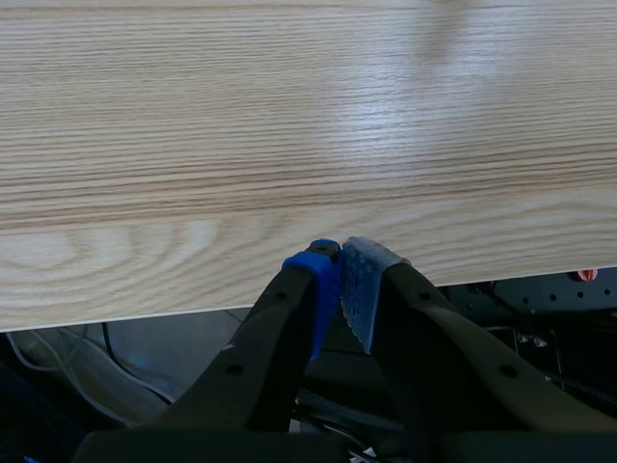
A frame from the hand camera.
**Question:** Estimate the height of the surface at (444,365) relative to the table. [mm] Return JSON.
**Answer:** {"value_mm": 72}

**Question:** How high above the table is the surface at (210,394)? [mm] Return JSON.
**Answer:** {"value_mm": 83}

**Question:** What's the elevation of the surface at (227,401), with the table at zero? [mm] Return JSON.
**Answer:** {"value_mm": 84}

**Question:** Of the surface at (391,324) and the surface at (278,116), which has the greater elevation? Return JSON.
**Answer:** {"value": "surface at (391,324)"}

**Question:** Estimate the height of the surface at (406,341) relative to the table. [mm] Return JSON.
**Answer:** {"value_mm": 57}

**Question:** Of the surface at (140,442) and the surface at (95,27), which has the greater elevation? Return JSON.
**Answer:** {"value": "surface at (140,442)"}

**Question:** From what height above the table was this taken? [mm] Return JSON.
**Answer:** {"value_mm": 148}

